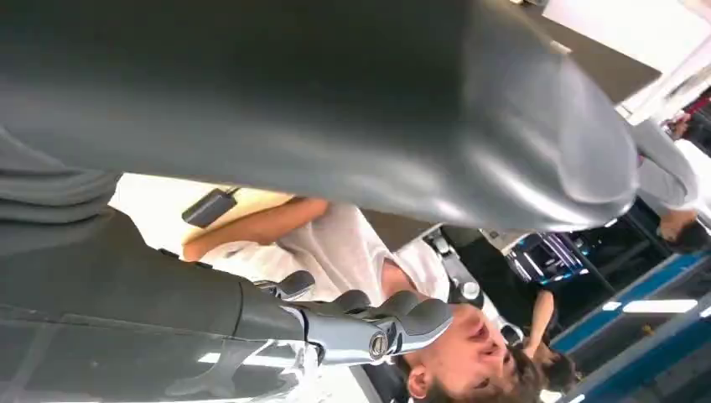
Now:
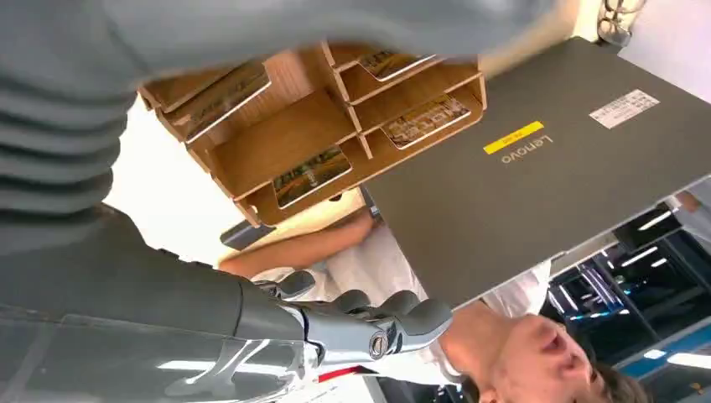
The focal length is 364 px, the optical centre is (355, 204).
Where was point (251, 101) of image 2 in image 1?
hidden
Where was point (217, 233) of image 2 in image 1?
[179, 212]
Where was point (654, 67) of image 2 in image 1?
[572, 24]
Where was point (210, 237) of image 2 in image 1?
[172, 216]
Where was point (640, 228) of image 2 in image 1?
hidden
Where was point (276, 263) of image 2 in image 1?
[241, 239]
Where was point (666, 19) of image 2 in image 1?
out of view
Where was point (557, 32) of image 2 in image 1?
out of view
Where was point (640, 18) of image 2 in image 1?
out of view
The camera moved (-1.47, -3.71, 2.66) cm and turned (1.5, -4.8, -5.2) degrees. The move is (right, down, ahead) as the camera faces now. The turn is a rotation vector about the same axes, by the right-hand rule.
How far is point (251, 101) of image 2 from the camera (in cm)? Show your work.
Same point in image 1: hidden, so can't triangulate
Depth by eye ≈ 25.8 cm
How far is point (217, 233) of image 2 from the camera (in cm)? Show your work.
Same point in image 1: (179, 212)
Lens distortion: small
Corrected for the turn = (179, 212) rotated by (-1.5, 4.8, 5.2) degrees = (215, 207)
Parallax in y = 207 − 233 = -26 px
Pixels from centre = 207 − 204 = 3 px
Depth = (focal length × move down − pixels from centre × move ahead) ÷ parallax = (364 × (-3.71) − 3 × 2.66) ÷ (-26) = (-1350.44 − 7.98) ÷ (-26) = -1358.42 ÷ (-26) = 52.2 cm
